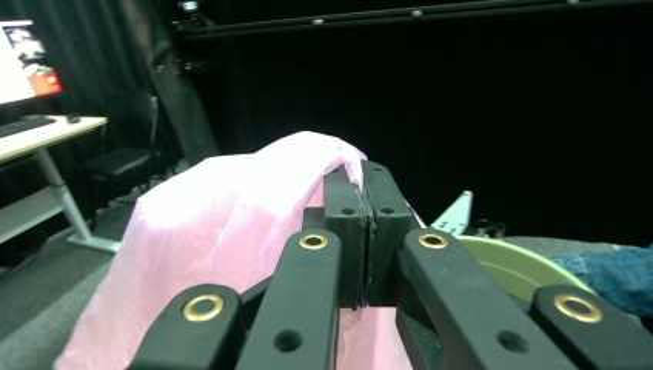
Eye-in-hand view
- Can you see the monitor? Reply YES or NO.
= YES.
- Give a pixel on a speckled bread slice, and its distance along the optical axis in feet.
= Not in this picture.
